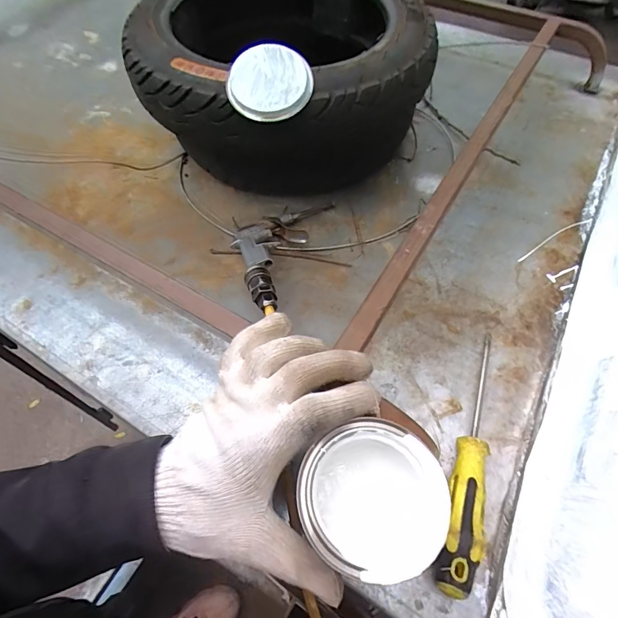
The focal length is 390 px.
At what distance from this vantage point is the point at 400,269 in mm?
347

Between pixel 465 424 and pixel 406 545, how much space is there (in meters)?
0.15

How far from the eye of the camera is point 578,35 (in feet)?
1.97

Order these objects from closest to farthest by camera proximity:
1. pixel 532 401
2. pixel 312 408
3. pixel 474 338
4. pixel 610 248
pixel 312 408 → pixel 532 401 → pixel 474 338 → pixel 610 248

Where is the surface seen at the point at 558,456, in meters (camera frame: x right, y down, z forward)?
(0.205, 0.121, 0.324)

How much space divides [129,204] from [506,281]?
46.6cm

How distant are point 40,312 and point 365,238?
36.9 cm

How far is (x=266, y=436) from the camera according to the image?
249mm

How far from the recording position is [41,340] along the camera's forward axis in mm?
392

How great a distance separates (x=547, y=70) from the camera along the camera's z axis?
0.64 metres

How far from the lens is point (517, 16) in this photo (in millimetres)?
598

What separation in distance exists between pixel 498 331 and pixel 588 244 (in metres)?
0.17

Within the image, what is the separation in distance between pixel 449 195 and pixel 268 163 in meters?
0.20

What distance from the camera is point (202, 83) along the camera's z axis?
0.37 m

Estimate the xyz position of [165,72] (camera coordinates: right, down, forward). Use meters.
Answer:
(-0.137, -0.225, 0.375)

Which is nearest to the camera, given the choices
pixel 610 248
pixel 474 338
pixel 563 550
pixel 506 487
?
pixel 563 550

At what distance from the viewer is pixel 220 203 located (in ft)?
1.65

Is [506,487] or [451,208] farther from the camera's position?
[451,208]

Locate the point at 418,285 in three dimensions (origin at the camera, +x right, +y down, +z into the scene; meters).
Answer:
(0.122, -0.027, 0.437)

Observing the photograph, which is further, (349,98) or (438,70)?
(438,70)

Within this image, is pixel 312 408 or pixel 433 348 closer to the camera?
pixel 312 408

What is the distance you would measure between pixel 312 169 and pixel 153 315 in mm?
249

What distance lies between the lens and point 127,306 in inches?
16.59
